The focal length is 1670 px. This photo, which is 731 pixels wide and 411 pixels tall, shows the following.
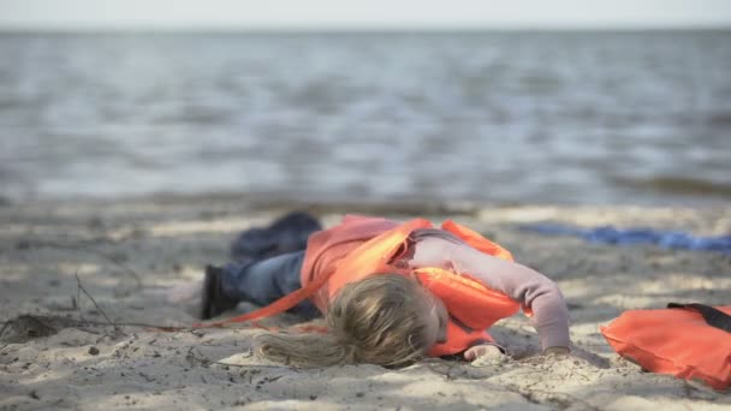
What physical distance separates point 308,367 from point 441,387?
2.00 feet

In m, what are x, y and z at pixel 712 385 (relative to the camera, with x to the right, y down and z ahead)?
(1.02, 0.53, 4.93)

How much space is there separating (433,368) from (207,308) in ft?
6.54

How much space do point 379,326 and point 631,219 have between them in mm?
7320

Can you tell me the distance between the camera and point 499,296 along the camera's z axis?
5551 mm

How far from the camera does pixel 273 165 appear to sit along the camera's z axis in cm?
1856

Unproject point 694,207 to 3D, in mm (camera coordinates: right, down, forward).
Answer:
(2781, 15, 14148)

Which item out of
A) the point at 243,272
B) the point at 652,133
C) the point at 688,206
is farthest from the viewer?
the point at 652,133

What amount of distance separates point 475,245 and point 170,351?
1359 mm

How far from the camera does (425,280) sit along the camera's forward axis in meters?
5.63

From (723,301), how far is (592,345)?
4.28ft

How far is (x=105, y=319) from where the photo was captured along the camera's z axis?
6.61 metres

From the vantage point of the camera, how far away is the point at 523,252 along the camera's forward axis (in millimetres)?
9305

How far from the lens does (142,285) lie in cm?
796

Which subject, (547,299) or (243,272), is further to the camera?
(243,272)

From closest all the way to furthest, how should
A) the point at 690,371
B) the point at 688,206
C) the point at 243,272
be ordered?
the point at 690,371 < the point at 243,272 < the point at 688,206

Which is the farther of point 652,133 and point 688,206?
point 652,133

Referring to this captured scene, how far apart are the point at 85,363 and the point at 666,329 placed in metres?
1.83

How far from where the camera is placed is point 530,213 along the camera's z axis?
12703 mm

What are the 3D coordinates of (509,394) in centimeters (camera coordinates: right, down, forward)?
(40, 53, 470)

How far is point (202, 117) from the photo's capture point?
2777cm

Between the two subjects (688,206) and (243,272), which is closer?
(243,272)

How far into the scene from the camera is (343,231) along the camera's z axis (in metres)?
6.73
